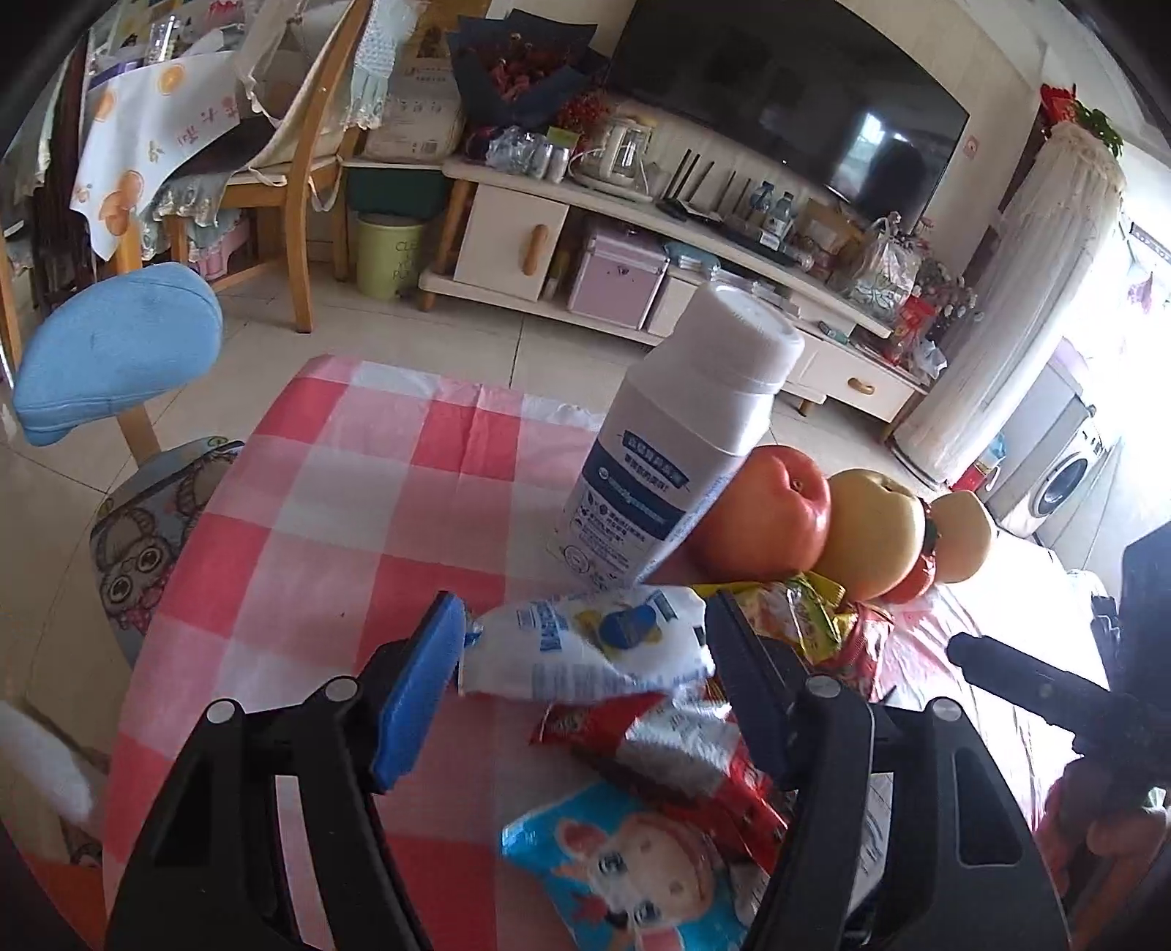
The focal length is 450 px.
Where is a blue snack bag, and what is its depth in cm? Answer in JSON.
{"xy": [604, 856], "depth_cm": 10.1}
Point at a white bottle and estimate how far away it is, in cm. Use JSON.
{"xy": [689, 414], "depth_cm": 13.7}
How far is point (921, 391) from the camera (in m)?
1.36
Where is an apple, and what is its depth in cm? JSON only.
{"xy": [766, 526], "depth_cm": 19.5}
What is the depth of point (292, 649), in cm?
13.6
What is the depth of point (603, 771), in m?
0.13
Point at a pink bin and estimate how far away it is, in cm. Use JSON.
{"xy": [623, 262], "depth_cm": 105.9}
